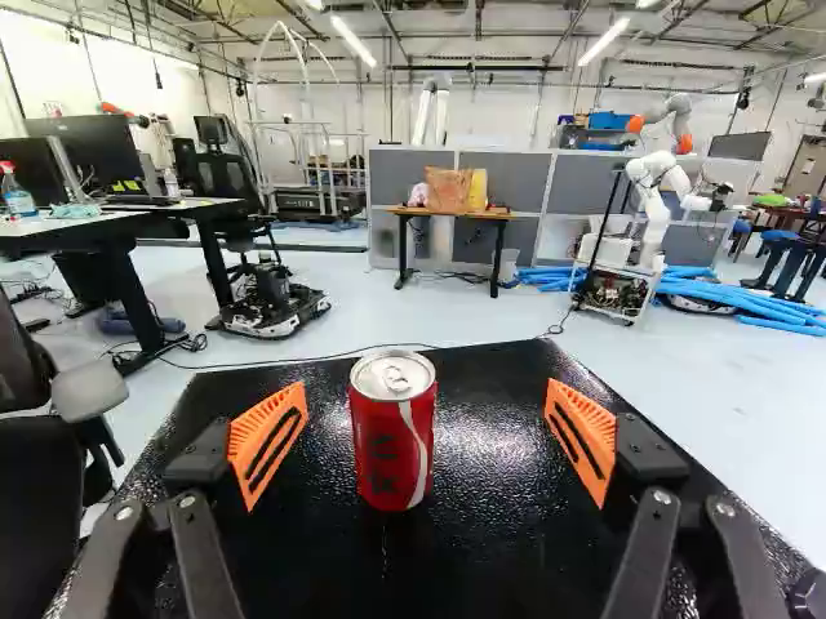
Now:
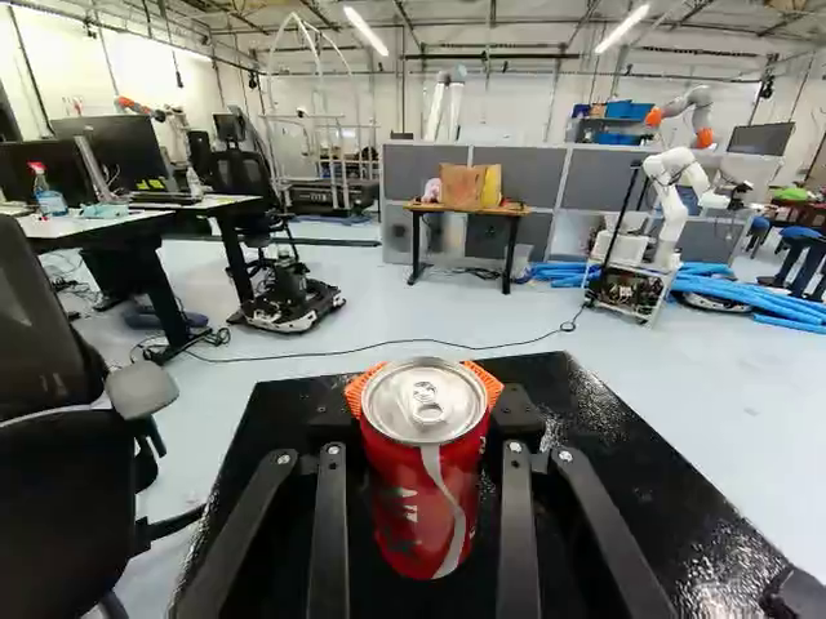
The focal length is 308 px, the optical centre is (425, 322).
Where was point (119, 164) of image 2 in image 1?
[93, 165]
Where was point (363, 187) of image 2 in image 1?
[351, 194]
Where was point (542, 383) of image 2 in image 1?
[525, 371]
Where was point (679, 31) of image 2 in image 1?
[658, 45]
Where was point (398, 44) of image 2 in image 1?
[385, 55]
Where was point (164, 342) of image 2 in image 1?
[136, 348]
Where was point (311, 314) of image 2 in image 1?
[294, 318]
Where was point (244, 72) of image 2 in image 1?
[231, 80]
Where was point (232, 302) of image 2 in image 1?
[212, 308]
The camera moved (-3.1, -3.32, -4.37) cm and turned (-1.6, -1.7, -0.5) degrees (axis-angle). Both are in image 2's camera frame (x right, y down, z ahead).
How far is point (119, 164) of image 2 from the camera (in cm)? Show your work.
In image 1: (93, 165)
Lens distortion: too large to triangulate
Estimated depth ≈ 157.8 cm
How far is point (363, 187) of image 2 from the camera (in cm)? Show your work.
In image 1: (351, 194)
Lens distortion: small
With the camera's turn undone = (351, 194) rotated by (1.6, 1.7, 0.5) degrees = (361, 184)
Shift in y = 184 − 187 = -3 px, too small to triangulate
Estimated depth ≈ 550.4 cm
